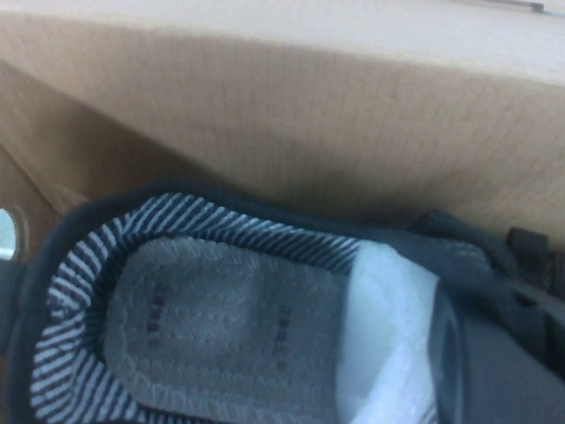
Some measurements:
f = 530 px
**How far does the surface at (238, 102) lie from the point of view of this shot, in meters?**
About 0.154 meters.

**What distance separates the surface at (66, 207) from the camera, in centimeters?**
Its depth is about 24.0 centimeters.

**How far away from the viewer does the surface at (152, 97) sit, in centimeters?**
It's 16.1 centimeters away.

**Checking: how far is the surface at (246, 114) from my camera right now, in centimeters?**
It's 15.9 centimeters away.

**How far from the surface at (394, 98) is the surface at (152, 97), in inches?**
Looks like 2.8 inches.

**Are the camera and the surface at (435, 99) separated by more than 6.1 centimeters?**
Yes

